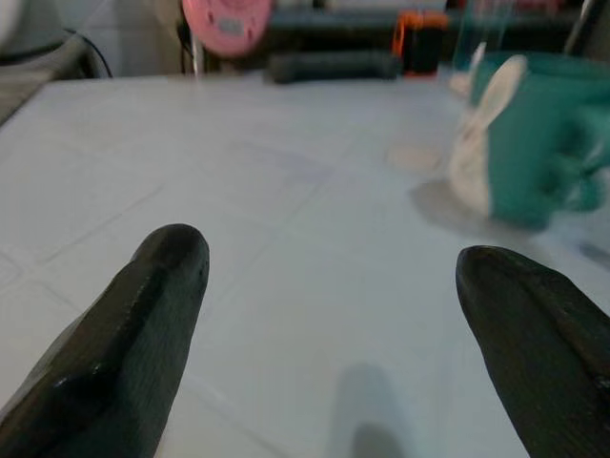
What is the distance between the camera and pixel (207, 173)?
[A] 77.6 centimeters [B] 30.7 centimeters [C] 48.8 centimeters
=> B
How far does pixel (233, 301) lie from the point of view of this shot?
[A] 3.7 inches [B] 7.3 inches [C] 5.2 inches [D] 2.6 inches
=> B
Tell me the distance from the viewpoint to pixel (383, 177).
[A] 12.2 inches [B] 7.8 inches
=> A
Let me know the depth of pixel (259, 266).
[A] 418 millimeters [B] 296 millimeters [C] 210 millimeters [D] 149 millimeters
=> C
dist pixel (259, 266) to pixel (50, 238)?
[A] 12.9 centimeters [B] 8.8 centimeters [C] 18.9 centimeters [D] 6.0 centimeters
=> A
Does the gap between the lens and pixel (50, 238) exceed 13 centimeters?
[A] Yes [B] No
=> A
